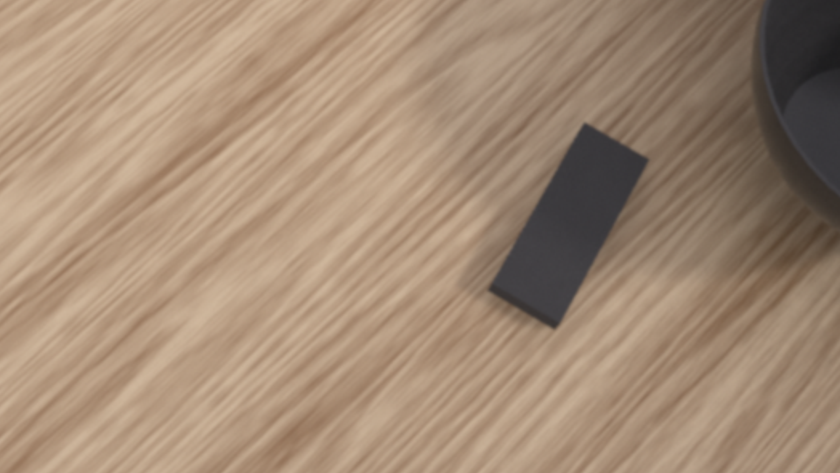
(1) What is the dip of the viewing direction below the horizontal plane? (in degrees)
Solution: 64
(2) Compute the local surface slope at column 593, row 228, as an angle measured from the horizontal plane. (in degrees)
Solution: 0
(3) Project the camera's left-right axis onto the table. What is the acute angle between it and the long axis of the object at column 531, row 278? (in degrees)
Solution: 62
